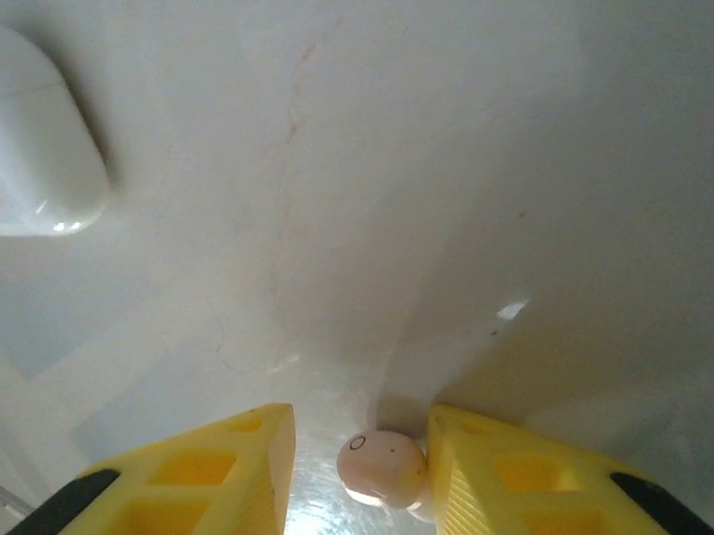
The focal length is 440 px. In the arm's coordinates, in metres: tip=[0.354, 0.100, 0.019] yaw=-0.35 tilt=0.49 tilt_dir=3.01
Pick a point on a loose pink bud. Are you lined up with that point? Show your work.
Loose pink bud: at (383, 468)
Spot straight below the gripper: (361, 424)
Error right in the image ≈ 0.008 m
Error up in the image ≈ -0.002 m
Image right, in the arm's axes = (cos(yaw), sin(yaw)) = (cos(-0.35), sin(-0.35)) = (0.939, -0.343)
Image up, in the arm's axes = (-sin(yaw), cos(yaw)) = (0.343, 0.939)
Move = error right × image right + error up × image up = 0.008 × (0.939, -0.343) + (-0.002) × (0.343, 0.939) = (0.007, -0.005) m
New position = tip + move = (0.354, 0.100) + (0.007, -0.005) = (0.361, 0.095) m
Length of the move = √(0.007² + (-0.005)²) = 0.009 m
Lined up (within 0.02 m)? 0.009 < 0.02, so yes
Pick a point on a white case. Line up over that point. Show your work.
White case: at (45, 166)
Spot straight below the gripper: (361, 424)
Error right in the image ≈ -0.067 m
Error up in the image ≈ 0.049 m
Image right, in the arm's axes = (cos(yaw), sin(yaw)) = (cos(-0.35), sin(-0.35)) = (0.939, -0.343)
Image up, in the arm's axes = (-sin(yaw), cos(yaw)) = (0.343, 0.939)
Move = error right × image right + error up × image up = -0.067 × (0.939, -0.343) + 0.049 × (0.343, 0.939) = (-0.046, 0.069) m
New position = tip + move = (0.354, 0.100) + (-0.046, 0.069) = (0.308, 0.169) m
Length of the move = √((-0.046)² + 0.069²) = 0.083 m
Lined up already (within 0.02 m)? 0.083 ≥ 0.02, so no
